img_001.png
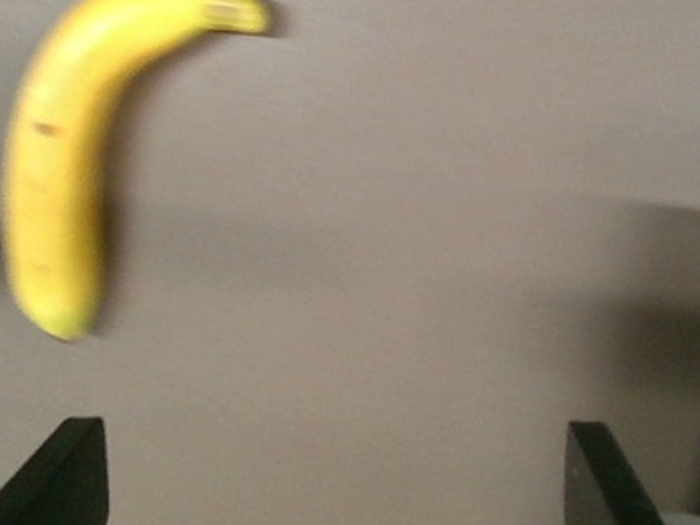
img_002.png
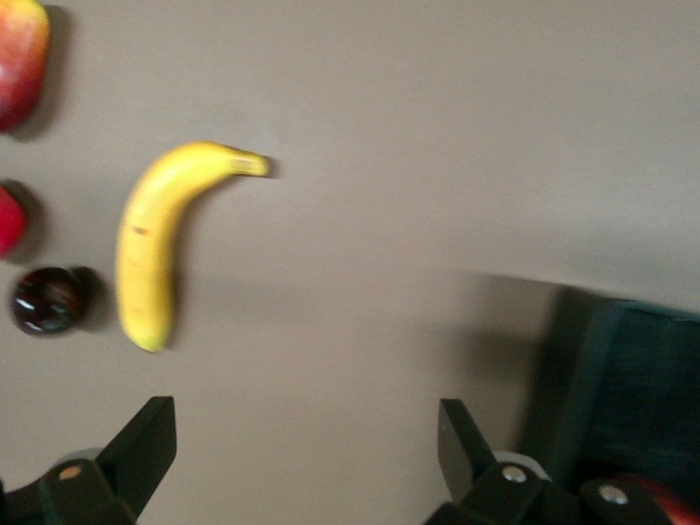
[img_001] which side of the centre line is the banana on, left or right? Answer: left
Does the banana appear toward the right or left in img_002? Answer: left
